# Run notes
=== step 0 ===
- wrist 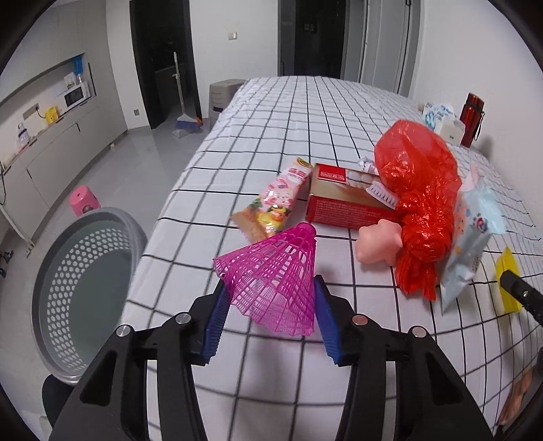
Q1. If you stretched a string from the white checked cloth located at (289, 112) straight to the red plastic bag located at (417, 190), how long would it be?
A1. Roughly 353 millimetres

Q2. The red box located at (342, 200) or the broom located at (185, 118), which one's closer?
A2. The red box

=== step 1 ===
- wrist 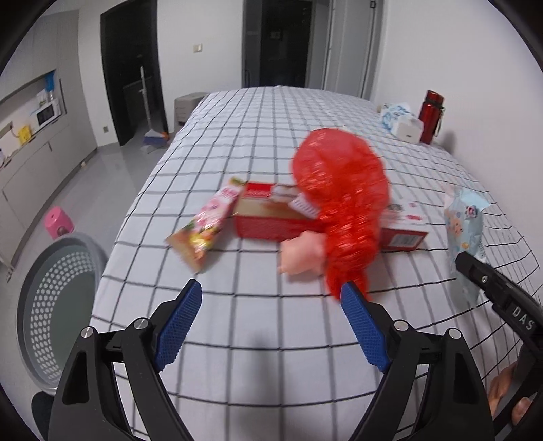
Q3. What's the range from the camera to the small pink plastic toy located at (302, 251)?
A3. Roughly 173 millimetres

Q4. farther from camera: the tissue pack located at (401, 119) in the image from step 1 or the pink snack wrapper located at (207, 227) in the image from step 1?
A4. The tissue pack

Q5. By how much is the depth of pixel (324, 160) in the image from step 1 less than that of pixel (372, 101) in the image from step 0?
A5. 370 millimetres

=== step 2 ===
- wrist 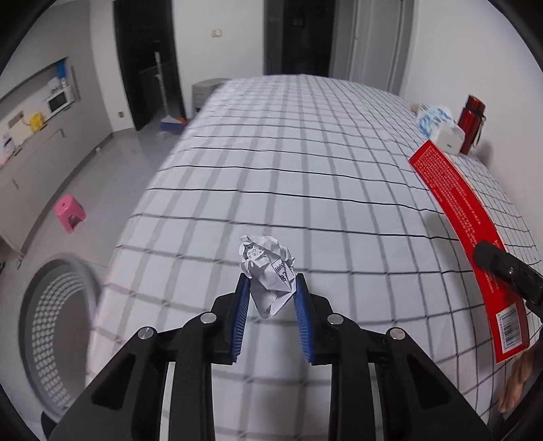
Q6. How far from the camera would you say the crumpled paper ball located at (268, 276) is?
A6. Roughly 115 millimetres

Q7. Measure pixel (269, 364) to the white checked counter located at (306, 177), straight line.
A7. Roughly 211 millimetres

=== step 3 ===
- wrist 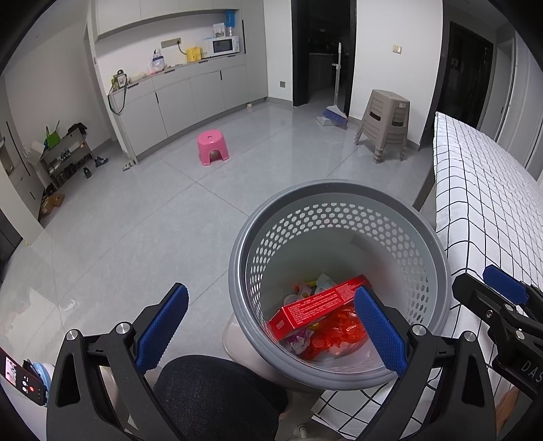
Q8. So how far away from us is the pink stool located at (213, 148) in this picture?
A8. Roughly 1554 millimetres

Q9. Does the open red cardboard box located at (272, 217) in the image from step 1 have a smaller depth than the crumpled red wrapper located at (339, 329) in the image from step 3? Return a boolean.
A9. True

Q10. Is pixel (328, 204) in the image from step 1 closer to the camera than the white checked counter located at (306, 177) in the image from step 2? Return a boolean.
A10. True

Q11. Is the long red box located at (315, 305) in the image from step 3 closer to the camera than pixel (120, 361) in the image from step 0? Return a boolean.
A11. False

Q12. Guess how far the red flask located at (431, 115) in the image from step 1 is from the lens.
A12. Roughly 443 millimetres

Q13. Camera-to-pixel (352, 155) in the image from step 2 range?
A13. Roughly 297 millimetres

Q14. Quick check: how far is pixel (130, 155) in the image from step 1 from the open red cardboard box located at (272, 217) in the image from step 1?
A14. Roughly 2469 millimetres

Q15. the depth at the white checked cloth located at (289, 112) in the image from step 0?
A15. Roughly 403 millimetres

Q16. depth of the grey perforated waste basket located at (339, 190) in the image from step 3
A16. Roughly 293 millimetres

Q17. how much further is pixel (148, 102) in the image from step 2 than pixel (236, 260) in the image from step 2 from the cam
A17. Roughly 1950 millimetres

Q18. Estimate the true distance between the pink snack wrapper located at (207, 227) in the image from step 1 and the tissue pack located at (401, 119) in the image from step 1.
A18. Roughly 565 millimetres

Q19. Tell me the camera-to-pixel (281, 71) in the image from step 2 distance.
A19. Roughly 2550 millimetres

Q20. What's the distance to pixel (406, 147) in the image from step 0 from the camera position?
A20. Roughly 139 millimetres

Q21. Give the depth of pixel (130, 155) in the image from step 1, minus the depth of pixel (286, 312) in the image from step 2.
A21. 1720 millimetres

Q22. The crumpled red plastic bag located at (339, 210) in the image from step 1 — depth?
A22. Roughly 161 millimetres

